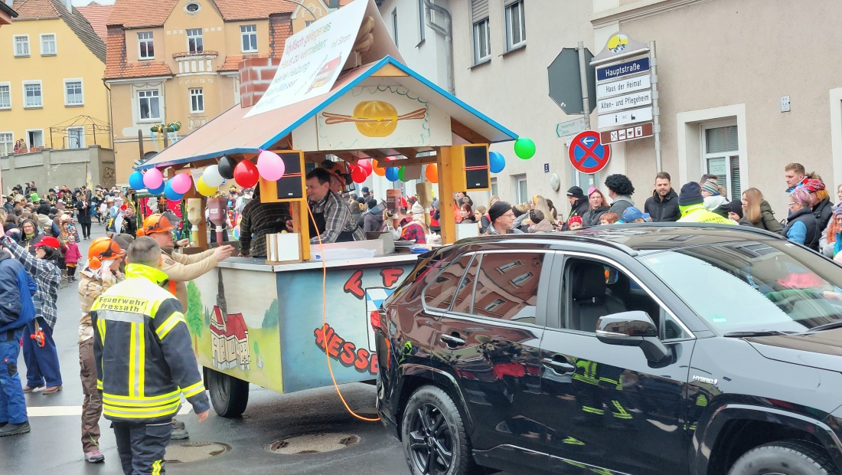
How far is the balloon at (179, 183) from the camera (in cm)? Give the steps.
Opposite edges: (173, 190), (189, 175)
Real span ≈ 23.8 cm
Span in pixels = √((189 − 173)² + (190 − 175)²) = 22 px
Focal length ≈ 950 px
Distance = focal length × real span / span in pixels = 950 × 23.8 / 22 = 1027.7 cm
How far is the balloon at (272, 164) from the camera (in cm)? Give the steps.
Opposite edges: (270, 151), (270, 181)
Real span ≈ 23.8 cm
Span in pixels = 181 − 151 = 30 px
Distance = focal length × real span / span in pixels = 950 × 23.8 / 30 = 753.7 cm
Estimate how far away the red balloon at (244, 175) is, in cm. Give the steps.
Opposite edges: (246, 159), (246, 188)
Real span ≈ 23.8 cm
Span in pixels = 188 − 159 = 29 px
Distance = focal length × real span / span in pixels = 950 × 23.8 / 29 = 779.7 cm
